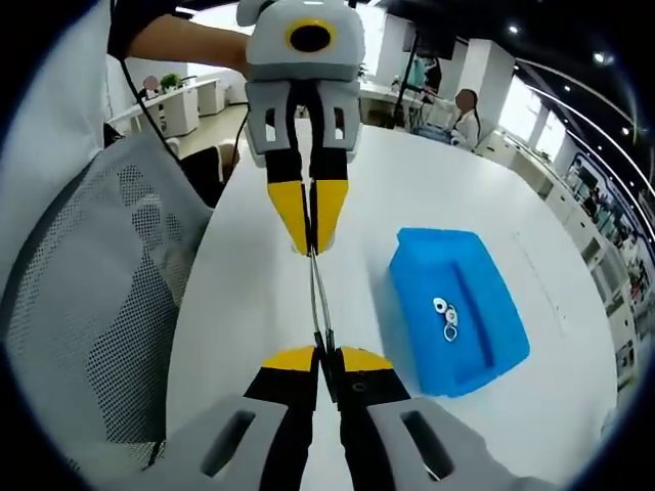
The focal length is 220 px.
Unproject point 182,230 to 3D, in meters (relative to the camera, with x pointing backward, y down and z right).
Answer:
(-0.228, -0.024, -0.186)

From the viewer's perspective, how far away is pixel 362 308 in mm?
205

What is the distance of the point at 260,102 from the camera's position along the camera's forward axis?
10.4cm

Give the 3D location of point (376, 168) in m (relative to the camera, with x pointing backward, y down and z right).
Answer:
(-0.407, -0.164, 0.094)

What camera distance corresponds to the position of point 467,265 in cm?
23.7

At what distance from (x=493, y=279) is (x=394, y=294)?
0.122m

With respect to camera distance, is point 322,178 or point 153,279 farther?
point 153,279

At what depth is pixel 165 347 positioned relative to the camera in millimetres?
163

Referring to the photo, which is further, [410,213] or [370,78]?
[370,78]

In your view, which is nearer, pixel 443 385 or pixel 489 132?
pixel 443 385

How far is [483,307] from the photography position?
0.664 feet

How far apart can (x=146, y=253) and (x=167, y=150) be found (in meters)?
0.125

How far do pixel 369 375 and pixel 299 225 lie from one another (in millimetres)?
96

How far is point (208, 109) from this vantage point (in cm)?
278.6

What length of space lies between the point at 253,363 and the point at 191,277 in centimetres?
11.4

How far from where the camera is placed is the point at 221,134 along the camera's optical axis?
88.00 inches

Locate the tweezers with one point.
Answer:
(318, 297)

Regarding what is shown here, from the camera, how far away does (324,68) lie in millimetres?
98

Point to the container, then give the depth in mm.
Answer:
(501, 307), 176 mm
